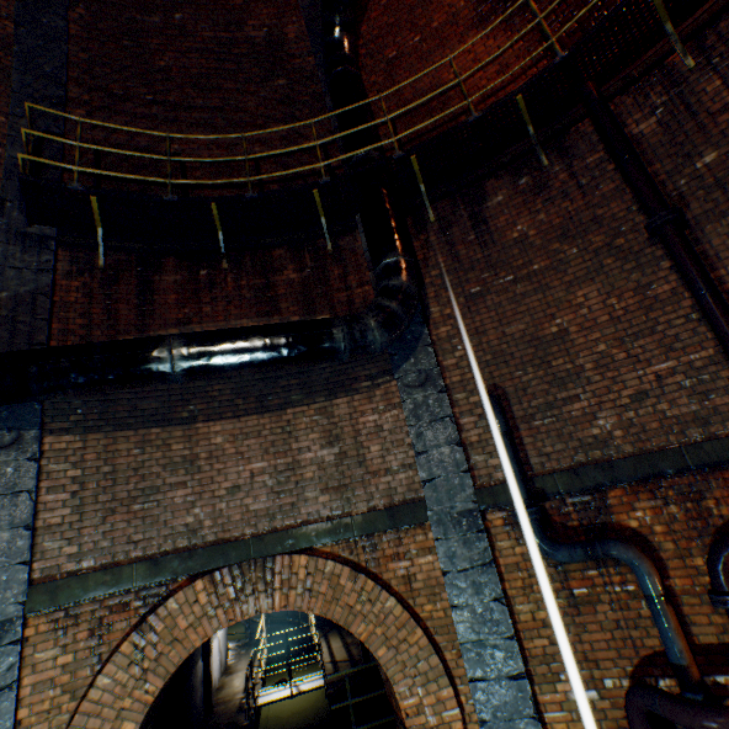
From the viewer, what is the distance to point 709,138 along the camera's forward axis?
4822 millimetres

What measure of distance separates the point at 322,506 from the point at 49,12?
9.04 m

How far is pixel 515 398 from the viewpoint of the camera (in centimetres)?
561

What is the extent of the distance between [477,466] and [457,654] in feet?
7.55

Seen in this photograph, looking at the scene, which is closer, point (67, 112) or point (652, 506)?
point (652, 506)

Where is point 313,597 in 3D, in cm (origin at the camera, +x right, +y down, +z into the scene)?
(-68, 309, 525)

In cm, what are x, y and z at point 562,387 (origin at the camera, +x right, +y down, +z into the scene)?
(268, 31, 540)

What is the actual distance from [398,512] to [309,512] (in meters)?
1.25

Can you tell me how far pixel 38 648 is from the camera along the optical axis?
4309 mm

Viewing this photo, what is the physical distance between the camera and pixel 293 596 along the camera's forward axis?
206 inches

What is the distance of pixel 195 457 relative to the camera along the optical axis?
5.62 m

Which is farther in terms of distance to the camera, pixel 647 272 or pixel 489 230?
pixel 489 230

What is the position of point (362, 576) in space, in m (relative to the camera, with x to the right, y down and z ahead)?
(-0.03, 2.79, 5.20)

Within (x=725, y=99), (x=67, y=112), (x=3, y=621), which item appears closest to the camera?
(x=3, y=621)

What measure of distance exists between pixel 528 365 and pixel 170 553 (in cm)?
546

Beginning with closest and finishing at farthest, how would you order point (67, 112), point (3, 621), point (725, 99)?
1. point (3, 621)
2. point (725, 99)
3. point (67, 112)

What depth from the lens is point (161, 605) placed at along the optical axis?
4.76 meters

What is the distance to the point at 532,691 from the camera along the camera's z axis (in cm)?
471

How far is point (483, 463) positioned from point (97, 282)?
6.42 meters

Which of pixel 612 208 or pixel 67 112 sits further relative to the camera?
pixel 67 112

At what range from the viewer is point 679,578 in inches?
175

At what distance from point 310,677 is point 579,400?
1151 centimetres

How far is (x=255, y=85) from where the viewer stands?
7601mm
